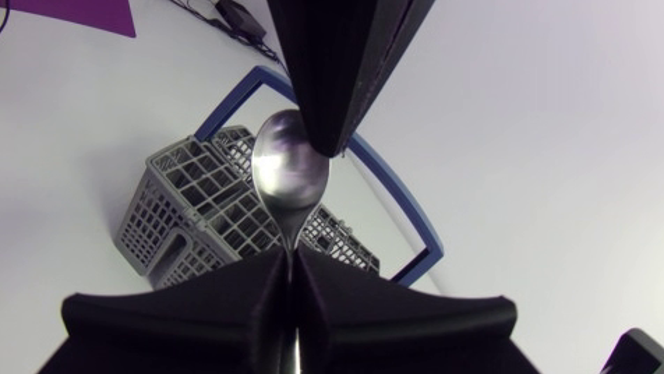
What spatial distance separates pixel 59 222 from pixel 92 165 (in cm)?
9.0

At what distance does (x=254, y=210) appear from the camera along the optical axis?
0.826 feet

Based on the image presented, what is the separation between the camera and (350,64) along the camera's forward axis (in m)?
0.079

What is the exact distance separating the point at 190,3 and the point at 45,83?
0.770 meters

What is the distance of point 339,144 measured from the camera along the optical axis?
4.00 inches

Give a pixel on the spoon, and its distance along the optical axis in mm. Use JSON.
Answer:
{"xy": [289, 173], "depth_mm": 102}

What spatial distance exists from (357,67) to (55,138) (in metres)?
0.361

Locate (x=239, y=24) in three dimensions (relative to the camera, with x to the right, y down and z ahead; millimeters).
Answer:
(-306, -554, 946)

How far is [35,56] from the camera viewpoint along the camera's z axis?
0.903ft

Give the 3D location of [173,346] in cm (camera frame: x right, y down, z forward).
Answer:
(-2.1, 2.3, 3.6)

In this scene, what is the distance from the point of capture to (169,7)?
0.730m

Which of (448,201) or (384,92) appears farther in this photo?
(384,92)

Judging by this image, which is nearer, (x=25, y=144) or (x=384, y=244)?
(x=25, y=144)

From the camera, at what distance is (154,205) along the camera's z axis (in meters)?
0.215

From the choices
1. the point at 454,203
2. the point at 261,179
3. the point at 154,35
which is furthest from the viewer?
the point at 454,203

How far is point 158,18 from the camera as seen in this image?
630mm

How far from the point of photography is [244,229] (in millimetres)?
238

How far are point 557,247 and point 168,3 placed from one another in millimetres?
1238
